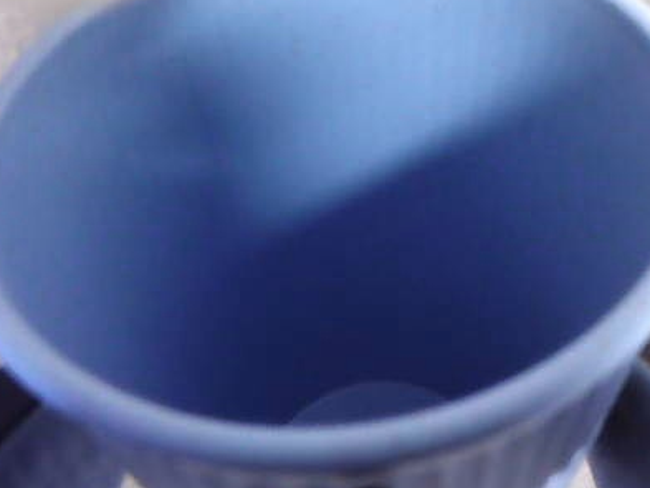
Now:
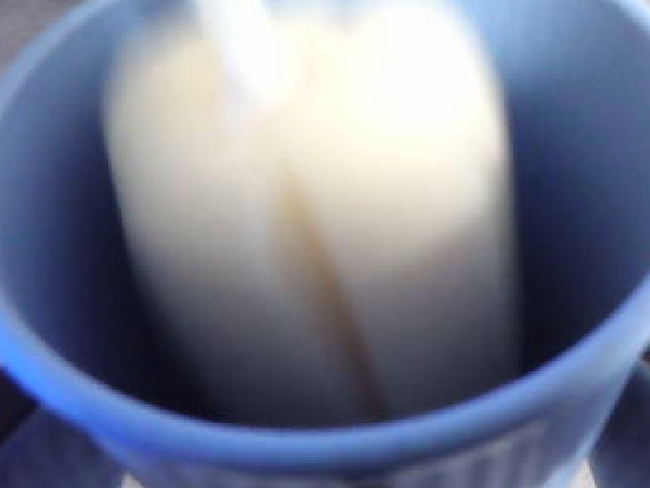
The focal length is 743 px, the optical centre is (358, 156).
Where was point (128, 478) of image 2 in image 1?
on the gripper
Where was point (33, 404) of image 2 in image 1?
on the gripper
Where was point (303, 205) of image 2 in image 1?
out of view
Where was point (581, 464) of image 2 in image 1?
on the gripper
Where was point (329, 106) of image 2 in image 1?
out of view
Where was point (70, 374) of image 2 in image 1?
on the gripper
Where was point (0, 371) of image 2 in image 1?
on the gripper
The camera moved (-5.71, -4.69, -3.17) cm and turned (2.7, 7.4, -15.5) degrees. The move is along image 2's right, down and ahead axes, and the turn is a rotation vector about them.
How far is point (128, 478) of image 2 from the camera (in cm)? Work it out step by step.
Match in image 1: it moves with the camera, so can't triangulate
Estimated depth ≈ 5.5 cm
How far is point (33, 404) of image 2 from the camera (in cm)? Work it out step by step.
Match in image 1: it moves with the camera, so can't triangulate
Estimated depth ≈ 7.2 cm
